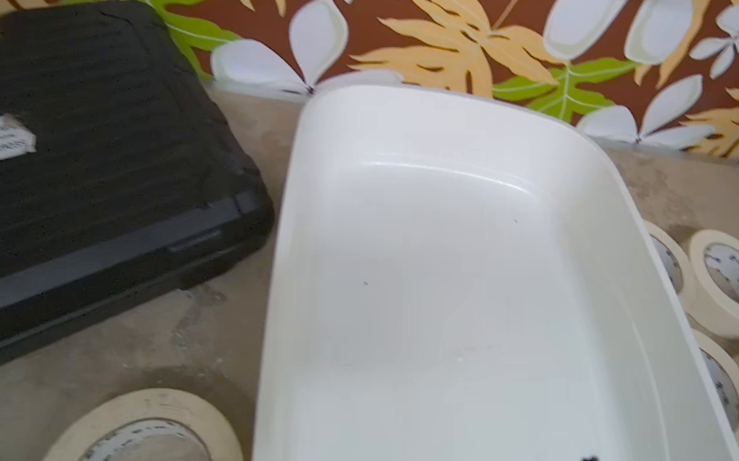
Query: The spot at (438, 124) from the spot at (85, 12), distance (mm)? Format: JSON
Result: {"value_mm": 343}
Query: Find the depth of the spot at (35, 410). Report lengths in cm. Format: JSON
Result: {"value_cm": 31.0}
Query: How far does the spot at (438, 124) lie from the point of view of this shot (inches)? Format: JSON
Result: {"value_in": 18.4}
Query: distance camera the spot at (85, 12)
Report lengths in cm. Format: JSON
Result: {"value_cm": 42.2}
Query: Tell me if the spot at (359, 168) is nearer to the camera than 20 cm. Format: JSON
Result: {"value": false}
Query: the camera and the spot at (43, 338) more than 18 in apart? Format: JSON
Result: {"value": false}
